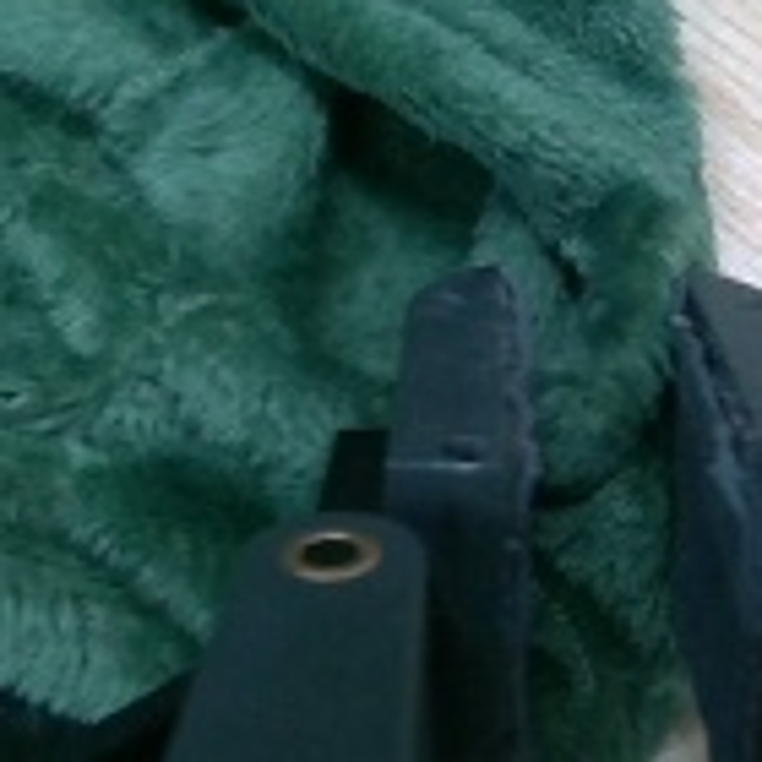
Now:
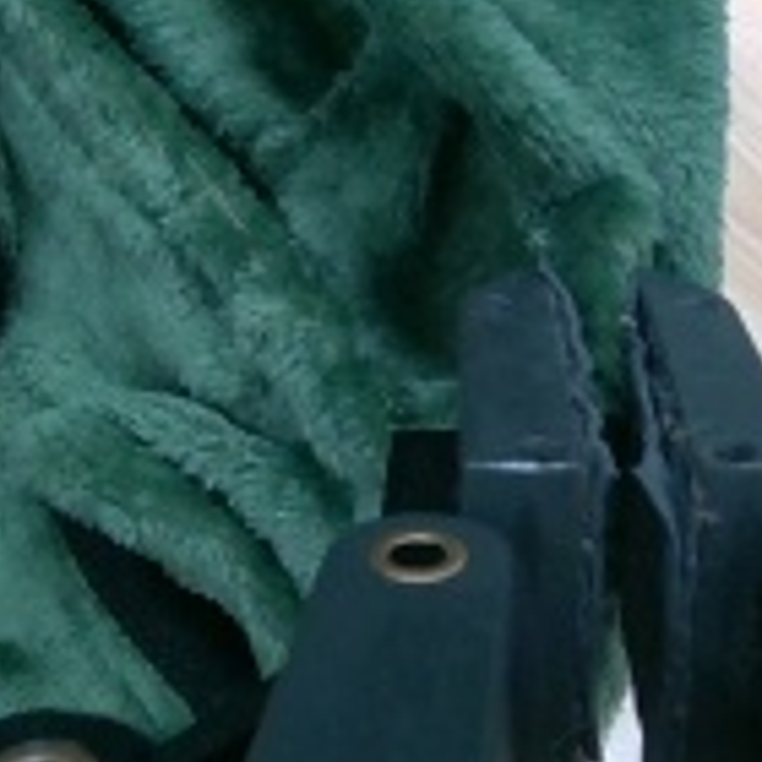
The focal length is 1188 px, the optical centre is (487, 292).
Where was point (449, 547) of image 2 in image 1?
on the gripper
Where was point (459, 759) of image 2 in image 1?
on the gripper
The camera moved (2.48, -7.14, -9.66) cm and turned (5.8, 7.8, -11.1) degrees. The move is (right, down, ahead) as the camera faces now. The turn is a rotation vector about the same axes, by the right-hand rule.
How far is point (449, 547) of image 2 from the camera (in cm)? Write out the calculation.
Match in image 1: it moves with the camera, so can't triangulate
Depth ≈ 7.1 cm
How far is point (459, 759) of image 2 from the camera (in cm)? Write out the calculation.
Match in image 1: it moves with the camera, so can't triangulate
Depth ≈ 5.5 cm
